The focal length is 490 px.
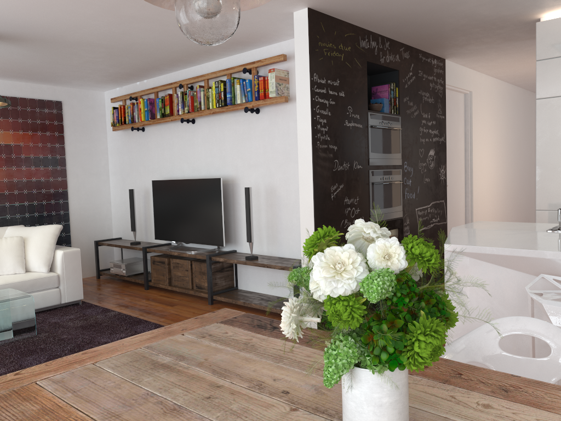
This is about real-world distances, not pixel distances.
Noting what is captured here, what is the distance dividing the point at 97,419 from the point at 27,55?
14.9 ft

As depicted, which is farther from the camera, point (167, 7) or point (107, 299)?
point (107, 299)

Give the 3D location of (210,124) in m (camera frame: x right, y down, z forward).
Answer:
(-0.75, -0.93, 5.25)

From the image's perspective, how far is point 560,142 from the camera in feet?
12.8

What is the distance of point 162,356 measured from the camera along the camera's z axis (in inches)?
58.1

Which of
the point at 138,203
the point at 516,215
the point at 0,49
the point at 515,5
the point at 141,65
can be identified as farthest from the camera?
the point at 516,215

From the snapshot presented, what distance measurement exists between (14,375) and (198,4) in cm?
112

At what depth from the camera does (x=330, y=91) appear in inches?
151

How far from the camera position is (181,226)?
17.8 feet

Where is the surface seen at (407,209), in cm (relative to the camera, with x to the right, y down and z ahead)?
(127, -1, 483)

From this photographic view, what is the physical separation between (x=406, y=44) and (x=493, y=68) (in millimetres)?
1937

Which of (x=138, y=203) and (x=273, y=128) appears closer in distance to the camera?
(x=273, y=128)

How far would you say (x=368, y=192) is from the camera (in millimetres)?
4276

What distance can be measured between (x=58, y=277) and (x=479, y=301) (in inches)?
156

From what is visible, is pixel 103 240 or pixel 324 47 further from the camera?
pixel 103 240

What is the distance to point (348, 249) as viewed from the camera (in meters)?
0.91

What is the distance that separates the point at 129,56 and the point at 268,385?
4342 millimetres

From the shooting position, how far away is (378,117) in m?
4.36

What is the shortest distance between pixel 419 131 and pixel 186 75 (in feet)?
8.62

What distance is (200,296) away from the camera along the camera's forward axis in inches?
207

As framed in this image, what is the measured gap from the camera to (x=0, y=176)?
225 inches

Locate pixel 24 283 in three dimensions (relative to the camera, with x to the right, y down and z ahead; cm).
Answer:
(-241, 69, 458)

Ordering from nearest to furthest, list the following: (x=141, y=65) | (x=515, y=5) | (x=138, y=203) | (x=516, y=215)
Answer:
(x=515, y=5)
(x=141, y=65)
(x=138, y=203)
(x=516, y=215)
